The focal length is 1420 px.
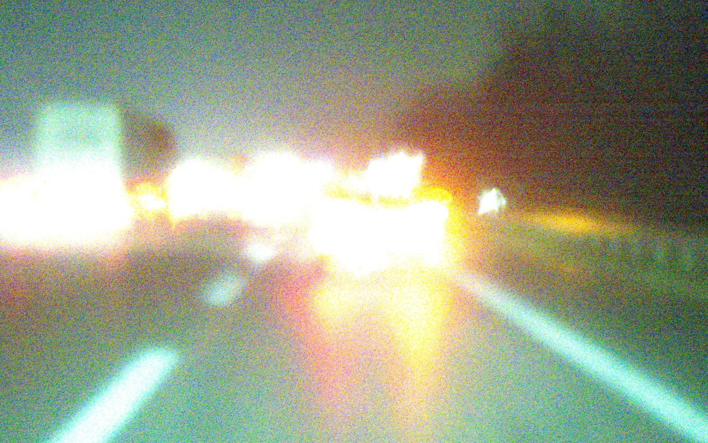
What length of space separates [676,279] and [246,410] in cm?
1420

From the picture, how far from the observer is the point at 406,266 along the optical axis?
68.8 feet

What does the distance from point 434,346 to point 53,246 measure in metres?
30.5

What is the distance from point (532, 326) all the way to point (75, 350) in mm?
5348

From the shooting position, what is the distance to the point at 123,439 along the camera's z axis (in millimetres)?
8703

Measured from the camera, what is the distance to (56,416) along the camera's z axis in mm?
9323

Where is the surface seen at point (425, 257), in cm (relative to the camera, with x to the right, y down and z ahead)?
(106, 53, 2108)

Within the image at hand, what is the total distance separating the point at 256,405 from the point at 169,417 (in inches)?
25.0

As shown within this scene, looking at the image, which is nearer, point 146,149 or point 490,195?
point 146,149

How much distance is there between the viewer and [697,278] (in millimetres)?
21534

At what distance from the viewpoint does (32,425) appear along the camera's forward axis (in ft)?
29.7

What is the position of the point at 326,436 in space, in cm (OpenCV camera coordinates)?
(-17, 133, 884)

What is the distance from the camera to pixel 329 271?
21.0m

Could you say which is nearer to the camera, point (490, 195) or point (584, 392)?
point (584, 392)

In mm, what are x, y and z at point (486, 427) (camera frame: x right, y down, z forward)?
(850, 1312, 9117)

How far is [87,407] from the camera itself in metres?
9.77

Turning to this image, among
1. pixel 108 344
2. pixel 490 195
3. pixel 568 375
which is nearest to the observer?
pixel 568 375

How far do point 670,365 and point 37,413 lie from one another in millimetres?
5521

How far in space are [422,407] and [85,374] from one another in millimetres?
3142

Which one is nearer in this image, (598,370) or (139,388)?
(139,388)

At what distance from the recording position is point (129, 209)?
42460 millimetres

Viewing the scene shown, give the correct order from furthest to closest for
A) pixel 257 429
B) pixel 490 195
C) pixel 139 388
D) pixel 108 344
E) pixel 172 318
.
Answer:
pixel 490 195
pixel 172 318
pixel 108 344
pixel 139 388
pixel 257 429

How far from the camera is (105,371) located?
38.7ft
